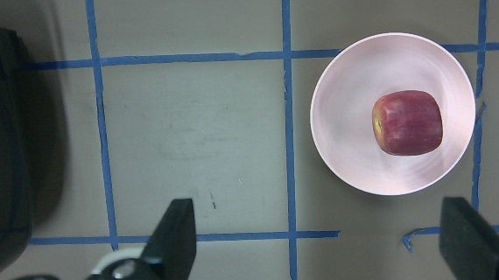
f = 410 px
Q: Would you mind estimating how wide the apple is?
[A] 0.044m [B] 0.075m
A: B
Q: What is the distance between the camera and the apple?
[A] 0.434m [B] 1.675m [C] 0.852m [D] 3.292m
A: A
